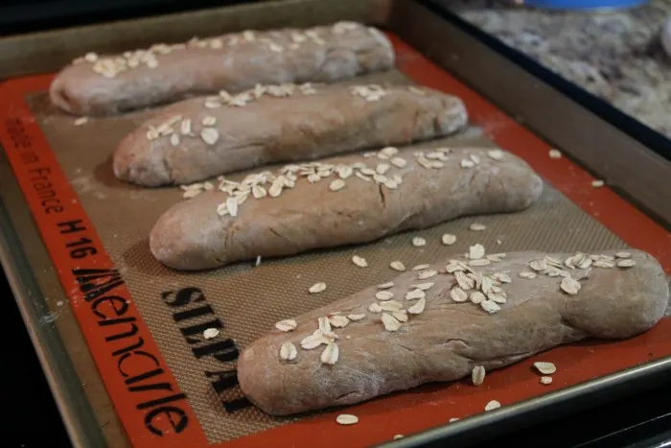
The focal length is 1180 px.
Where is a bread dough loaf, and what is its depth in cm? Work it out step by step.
Position in the image: (449, 331)
Edge pixels: (238, 377), (663, 277)
Apparent size = √((663 - 238)² + (377 - 277)²) = 437 px
True size ≈ 23.5 cm
Distance = focal length · true size / apparent size = 1180 · 23.5 / 437 = 63.5 cm
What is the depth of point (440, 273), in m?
0.671
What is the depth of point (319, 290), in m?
0.699
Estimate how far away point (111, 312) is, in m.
0.674
